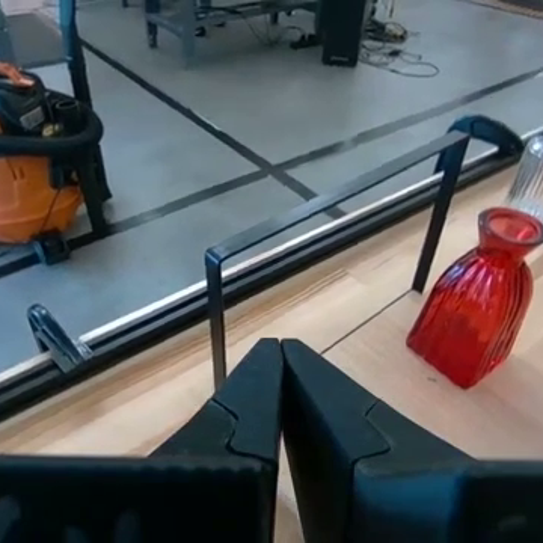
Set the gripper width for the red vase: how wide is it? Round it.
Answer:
around 5 centimeters
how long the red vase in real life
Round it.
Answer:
around 12 centimeters
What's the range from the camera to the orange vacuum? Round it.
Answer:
around 159 centimeters
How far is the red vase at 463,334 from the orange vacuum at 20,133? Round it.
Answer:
around 162 centimeters
